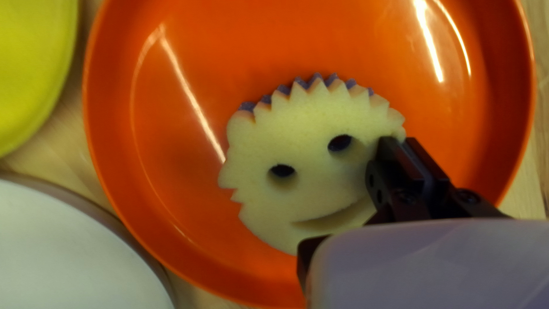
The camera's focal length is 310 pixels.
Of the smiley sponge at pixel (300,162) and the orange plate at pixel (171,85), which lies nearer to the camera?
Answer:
The smiley sponge.
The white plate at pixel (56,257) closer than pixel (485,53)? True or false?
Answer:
False.
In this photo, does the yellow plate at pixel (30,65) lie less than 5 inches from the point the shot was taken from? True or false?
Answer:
False.
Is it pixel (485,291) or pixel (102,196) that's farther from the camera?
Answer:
Pixel (102,196).
